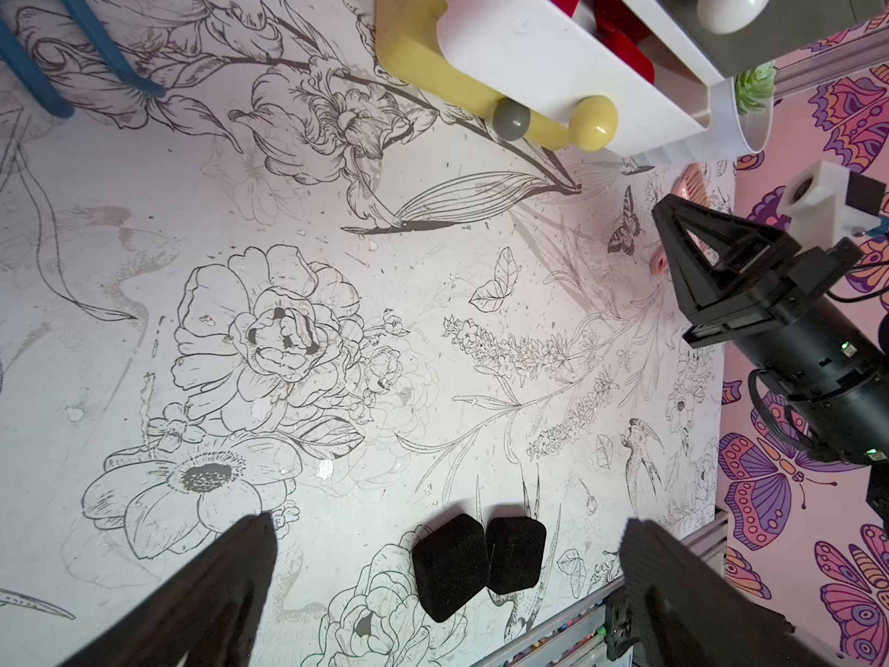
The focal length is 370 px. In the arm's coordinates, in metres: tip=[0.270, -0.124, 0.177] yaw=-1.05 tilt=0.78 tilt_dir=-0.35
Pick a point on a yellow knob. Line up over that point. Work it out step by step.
Yellow knob: at (592, 126)
Going straight down, the gripper lands at: (283, 415)
Error right in the image ≈ 0.155 m
Error up in the image ≈ 0.168 m
Image right, in the arm's axes = (cos(yaw), sin(yaw)) = (cos(-1.05), sin(-1.05)) = (0.498, -0.867)
Image up, in the arm's axes = (-sin(yaw), cos(yaw)) = (0.867, 0.498)
Move = error right × image right + error up × image up = 0.155 × (0.498, -0.867) + 0.168 × (0.867, 0.498) = (0.223, -0.051) m
New position = tip + move = (0.270, -0.124) + (0.223, -0.051) = (0.493, -0.175) m
Length of the move = √(0.223² + (-0.051)²) = 0.229 m
Lined up before moving (within 0.02 m)? 0.229 ≥ 0.02, so no
